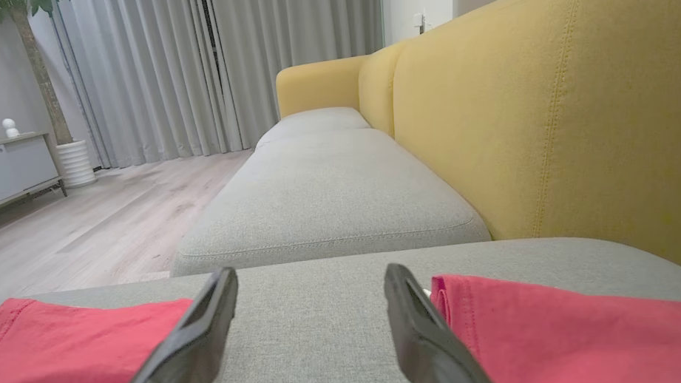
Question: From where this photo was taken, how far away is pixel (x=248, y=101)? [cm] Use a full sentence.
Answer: The estimated depth of pixel (x=248, y=101) from the camera is 354.9 centimetres.

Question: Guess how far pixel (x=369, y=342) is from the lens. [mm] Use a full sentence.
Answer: From the viewpoint of this photo, pixel (x=369, y=342) is 270 millimetres away.

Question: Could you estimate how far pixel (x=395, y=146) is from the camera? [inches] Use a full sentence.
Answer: From the viewpoint of this photo, pixel (x=395, y=146) is 45.3 inches away.

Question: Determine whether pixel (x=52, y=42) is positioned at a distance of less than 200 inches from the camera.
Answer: Yes.

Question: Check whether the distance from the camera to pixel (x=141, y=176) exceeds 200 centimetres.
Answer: Yes.

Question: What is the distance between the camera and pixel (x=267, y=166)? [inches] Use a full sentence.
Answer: The camera sees pixel (x=267, y=166) at a depth of 39.9 inches.

